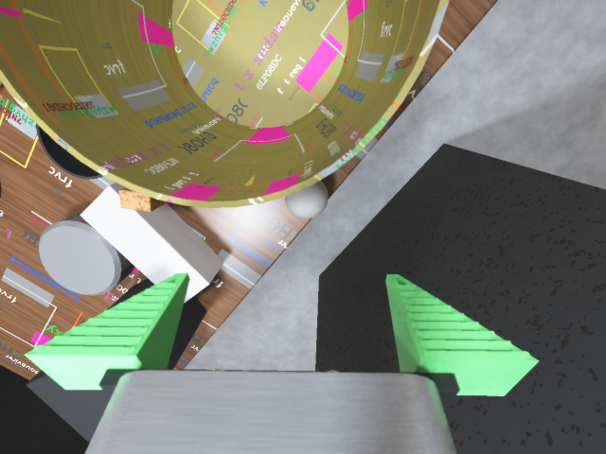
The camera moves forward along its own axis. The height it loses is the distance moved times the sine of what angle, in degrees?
69
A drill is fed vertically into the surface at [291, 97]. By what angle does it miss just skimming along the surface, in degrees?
90
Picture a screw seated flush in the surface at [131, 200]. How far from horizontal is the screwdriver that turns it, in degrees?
90
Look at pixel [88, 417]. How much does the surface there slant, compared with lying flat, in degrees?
0
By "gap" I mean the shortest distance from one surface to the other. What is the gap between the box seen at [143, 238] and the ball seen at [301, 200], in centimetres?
10.2
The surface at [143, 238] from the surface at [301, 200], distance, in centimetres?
14.9
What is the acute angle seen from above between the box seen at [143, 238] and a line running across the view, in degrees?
51
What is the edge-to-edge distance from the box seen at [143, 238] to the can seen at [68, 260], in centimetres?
1.2
